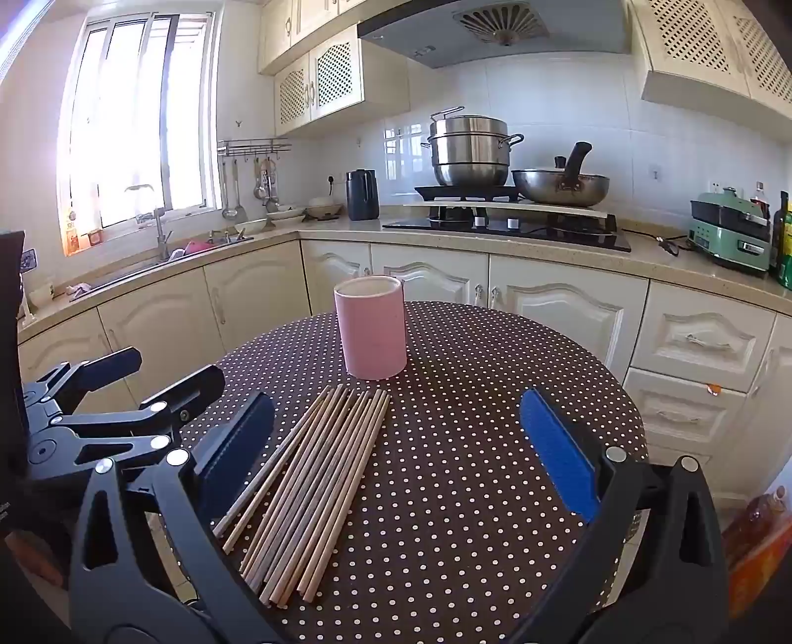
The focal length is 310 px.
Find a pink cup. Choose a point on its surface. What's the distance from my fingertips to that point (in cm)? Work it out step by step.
Where the fingertips would meet: at (401, 389), depth ≈ 12.9 cm
Pink cup: at (370, 305), depth ≈ 33.6 cm
Forward = object depth - fingertip depth = 33.6 - 12.9 = 20.7 cm
Right of the fingertips ≈ -3.3 cm
Down from the fingertips ≈ -3.6 cm
Total distance = sqrt(forward^2 + right^2 + down^2) = sqrt(20.7^2 + (-3.3)^2 + (-3.6)^2) = 21.3 cm
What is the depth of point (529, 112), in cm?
98.4
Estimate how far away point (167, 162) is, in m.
1.130
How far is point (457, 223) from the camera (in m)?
0.979
